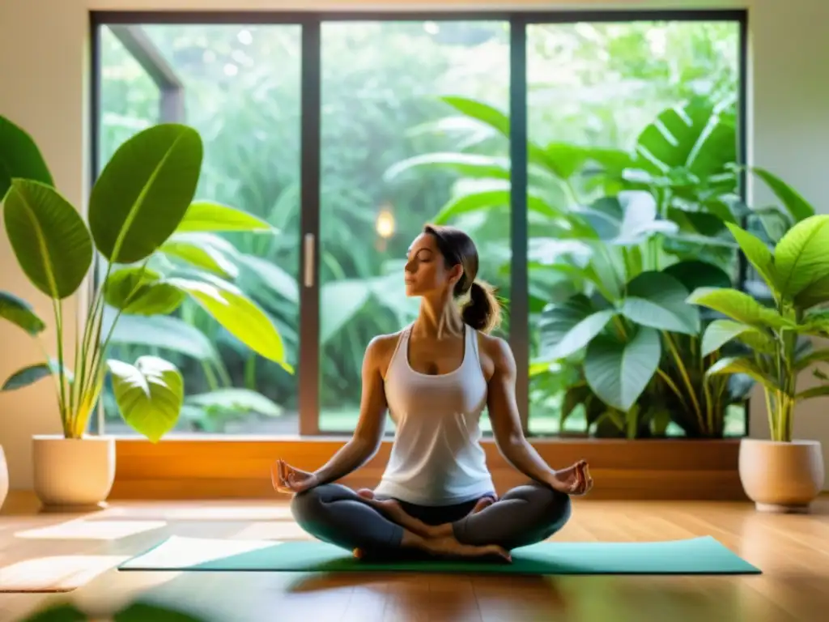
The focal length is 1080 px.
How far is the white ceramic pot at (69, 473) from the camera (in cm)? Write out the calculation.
Endpoints: (33, 473), (115, 473)
True size ~ 31.7 cm
Apparent size = 115 - 33 = 82 px
Distance = focal length * true size / apparent size = 1080 * 31.7 / 82 = 417.5 cm
